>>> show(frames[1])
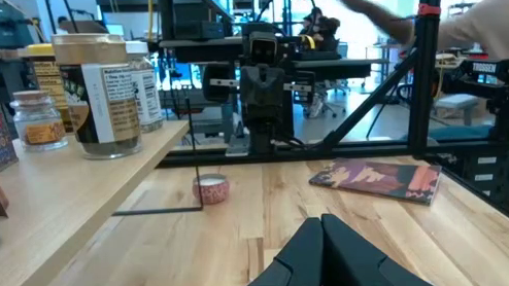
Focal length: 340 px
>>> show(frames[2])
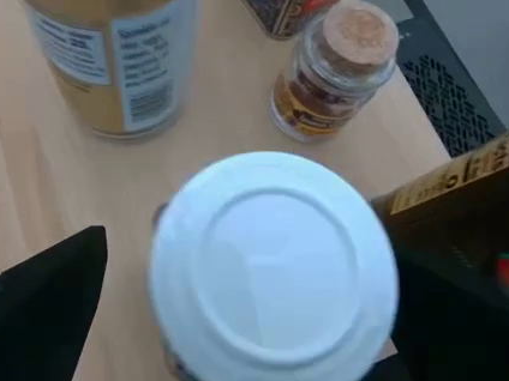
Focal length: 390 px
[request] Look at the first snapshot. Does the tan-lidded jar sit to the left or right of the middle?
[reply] left
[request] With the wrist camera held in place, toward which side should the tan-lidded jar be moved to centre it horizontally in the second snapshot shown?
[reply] left
